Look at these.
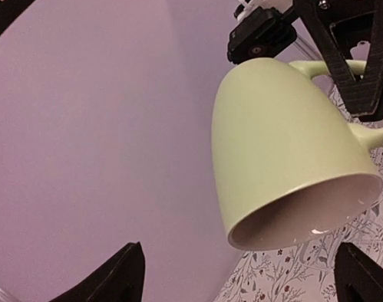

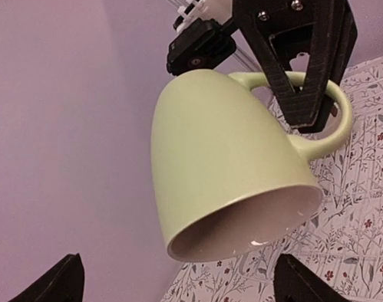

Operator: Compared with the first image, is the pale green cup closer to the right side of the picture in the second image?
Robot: no
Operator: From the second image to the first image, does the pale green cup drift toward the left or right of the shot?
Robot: right
